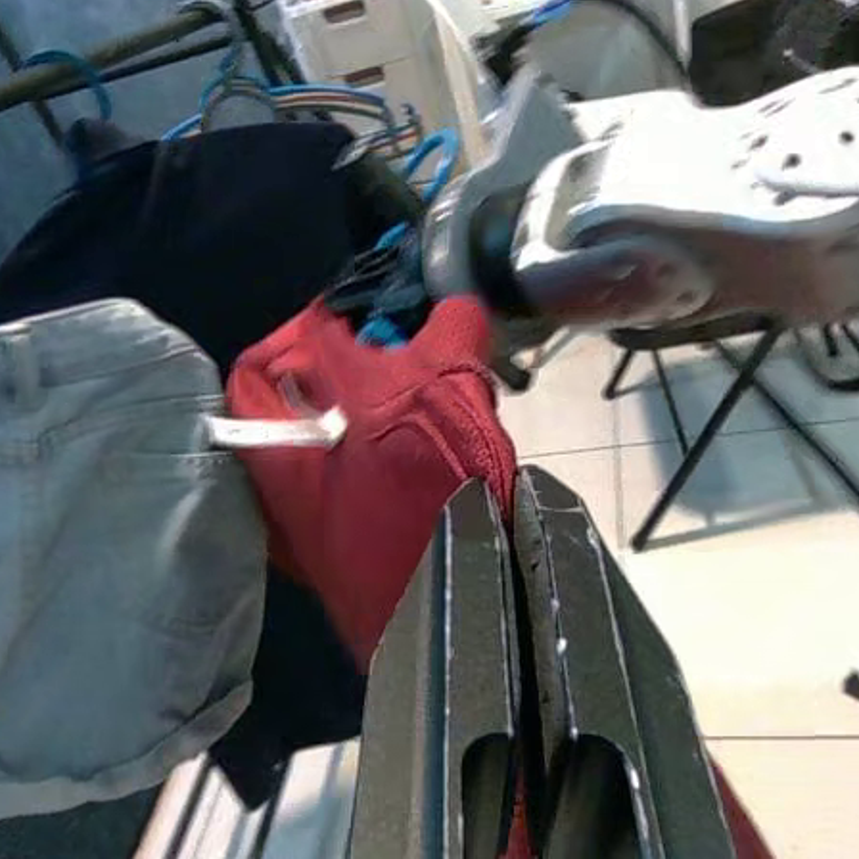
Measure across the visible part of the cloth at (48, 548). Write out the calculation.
Actual size ≈ 27.7 cm
Edges: (48, 315), (48, 810)
Apparent size = 810 - 315 = 495 px
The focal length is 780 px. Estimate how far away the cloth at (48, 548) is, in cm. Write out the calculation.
Depth = focal length * actual size / apparent size = 780 * 27.7 / 495 = 43.6 cm
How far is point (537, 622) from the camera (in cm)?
7.8
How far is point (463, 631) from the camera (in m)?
0.074
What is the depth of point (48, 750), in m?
0.442
